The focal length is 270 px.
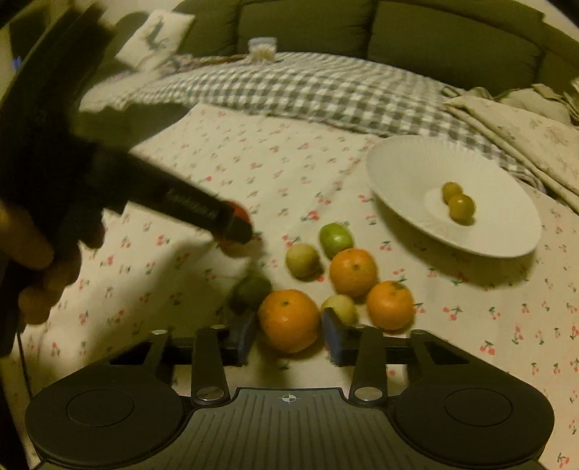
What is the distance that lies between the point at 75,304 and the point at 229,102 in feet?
1.513

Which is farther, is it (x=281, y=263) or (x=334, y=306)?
(x=281, y=263)

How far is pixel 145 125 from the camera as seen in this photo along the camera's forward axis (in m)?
0.668

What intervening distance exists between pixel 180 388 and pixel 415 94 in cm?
54.9

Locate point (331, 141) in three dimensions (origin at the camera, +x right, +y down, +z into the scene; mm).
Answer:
(60, -162, 374)

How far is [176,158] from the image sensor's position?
14.75 inches

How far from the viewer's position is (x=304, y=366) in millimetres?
166

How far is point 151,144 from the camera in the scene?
0.421 meters

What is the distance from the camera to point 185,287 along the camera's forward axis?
0.213m

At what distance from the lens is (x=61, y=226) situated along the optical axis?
9.1cm

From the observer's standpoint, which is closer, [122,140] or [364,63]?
[364,63]

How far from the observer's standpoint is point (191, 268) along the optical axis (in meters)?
0.227

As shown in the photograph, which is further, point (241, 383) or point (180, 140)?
point (180, 140)

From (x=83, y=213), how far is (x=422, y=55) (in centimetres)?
93.1

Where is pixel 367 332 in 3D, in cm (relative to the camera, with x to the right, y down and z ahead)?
(2.8, 2.9, 9.2)

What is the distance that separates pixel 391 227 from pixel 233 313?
16.5 cm

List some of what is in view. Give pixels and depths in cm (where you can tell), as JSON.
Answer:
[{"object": "dark green fruit", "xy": [250, 293], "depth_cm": 18.9}, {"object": "tomato", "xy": [238, 213]}]

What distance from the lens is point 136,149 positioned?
415 mm
